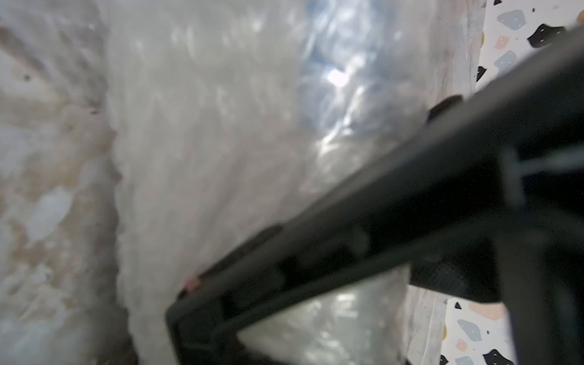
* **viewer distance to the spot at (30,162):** 6.3 cm
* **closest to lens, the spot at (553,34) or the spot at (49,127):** The spot at (49,127)
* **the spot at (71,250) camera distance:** 7.1 cm
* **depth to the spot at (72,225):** 7.0 cm
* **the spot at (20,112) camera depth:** 6.2 cm
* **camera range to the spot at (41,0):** 6.3 cm
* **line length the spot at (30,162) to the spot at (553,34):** 63.1 cm
